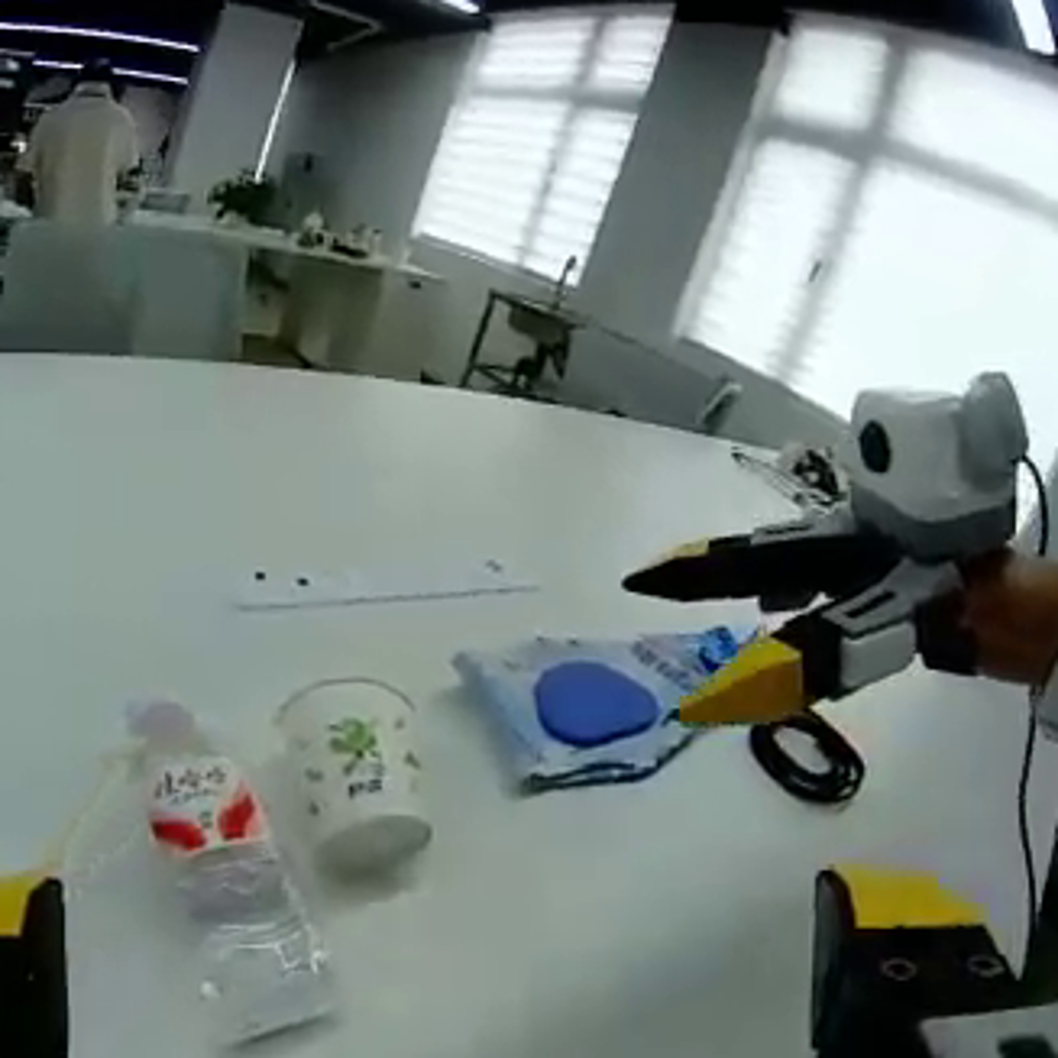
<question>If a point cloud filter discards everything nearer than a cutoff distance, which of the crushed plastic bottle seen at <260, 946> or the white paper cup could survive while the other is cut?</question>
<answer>the white paper cup</answer>
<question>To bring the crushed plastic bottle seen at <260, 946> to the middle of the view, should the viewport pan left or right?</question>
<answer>left</answer>
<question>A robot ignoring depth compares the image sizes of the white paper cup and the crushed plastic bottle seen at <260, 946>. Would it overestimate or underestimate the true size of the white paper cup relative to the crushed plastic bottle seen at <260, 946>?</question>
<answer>underestimate</answer>
